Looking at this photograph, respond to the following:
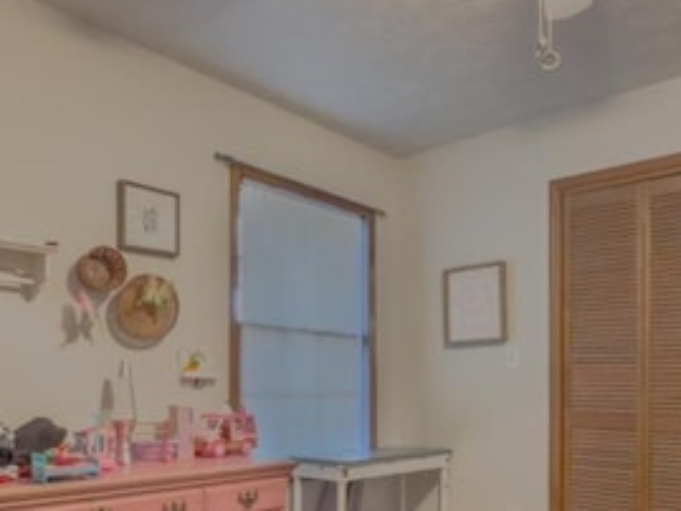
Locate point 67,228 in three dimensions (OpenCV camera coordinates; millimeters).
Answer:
(-1038, -70, 2636)

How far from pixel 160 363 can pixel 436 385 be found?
1723 mm

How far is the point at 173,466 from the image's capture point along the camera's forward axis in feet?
7.69

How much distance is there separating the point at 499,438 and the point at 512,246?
105cm

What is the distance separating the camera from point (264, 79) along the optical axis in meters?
3.28

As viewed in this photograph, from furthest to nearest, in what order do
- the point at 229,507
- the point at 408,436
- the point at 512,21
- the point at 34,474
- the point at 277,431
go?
the point at 408,436, the point at 277,431, the point at 512,21, the point at 229,507, the point at 34,474

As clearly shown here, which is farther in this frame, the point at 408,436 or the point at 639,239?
the point at 408,436

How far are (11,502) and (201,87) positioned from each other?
2.04 m

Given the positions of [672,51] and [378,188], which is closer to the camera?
[672,51]

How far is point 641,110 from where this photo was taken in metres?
3.27

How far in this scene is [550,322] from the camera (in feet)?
11.1

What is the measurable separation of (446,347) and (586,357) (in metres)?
0.87

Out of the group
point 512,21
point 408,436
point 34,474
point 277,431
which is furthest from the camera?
point 408,436

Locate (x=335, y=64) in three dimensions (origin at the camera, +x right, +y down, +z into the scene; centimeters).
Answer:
(-1, -78, 310)

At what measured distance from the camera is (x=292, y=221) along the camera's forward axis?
3.60 meters

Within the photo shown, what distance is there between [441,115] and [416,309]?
1134mm

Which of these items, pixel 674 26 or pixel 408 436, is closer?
pixel 674 26

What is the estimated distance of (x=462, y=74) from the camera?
3.18 m

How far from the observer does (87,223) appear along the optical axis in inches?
106

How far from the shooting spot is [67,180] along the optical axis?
2669 millimetres

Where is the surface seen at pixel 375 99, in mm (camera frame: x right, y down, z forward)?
(182, -715, 3459)

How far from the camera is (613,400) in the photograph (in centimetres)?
308

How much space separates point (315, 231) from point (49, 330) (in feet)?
5.21
